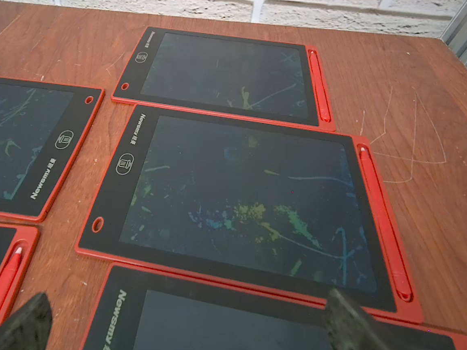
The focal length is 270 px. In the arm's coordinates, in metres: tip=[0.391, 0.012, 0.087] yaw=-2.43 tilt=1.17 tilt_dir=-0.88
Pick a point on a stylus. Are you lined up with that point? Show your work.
Stylus: at (371, 181)
Where the gripper would land if it went straight down: (189, 343)
Offset right in the image ≈ 0.148 m
Offset up in the image ≈ 0.107 m
Image right, in the arm's axes = (cos(yaw), sin(yaw)) = (cos(-2.43), sin(-2.43)) = (-0.757, -0.653)
Image up, in the arm's axes = (-sin(yaw), cos(yaw)) = (0.653, -0.757)
Move = offset right × image right + offset up × image up = 0.148 × (-0.757, -0.653) + 0.107 × (0.653, -0.757) = (-0.042, -0.178) m
New position = tip + move = (0.391, 0.012) + (-0.042, -0.178) = (0.349, -0.166) m
Distance to move = √((-0.042)² + (-0.178)²) = 0.183 m
Lined up (within 0.02 m)? 0.183 ≥ 0.02, so no
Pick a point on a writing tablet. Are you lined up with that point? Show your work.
Writing tablet: at (244, 78)
Where the gripper would land if it went straight down: (189, 343)
Offset right in the image ≈ 0.056 m
Offset up in the image ≈ 0.227 m
Image right, in the arm's axes = (cos(yaw), sin(yaw)) = (cos(-2.43), sin(-2.43)) = (-0.757, -0.653)
Image up, in the arm's axes = (-sin(yaw), cos(yaw)) = (0.653, -0.757)
Move = offset right × image right + offset up × image up = 0.056 × (-0.757, -0.653) + 0.227 × (0.653, -0.757) = (0.106, -0.208) m
New position = tip + move = (0.391, 0.012) + (0.106, -0.208) = (0.497, -0.196) m
Distance to move = √(0.106² + (-0.208)²) = 0.233 m
Lined up (within 0.02 m)? 0.233 ≥ 0.02, so no
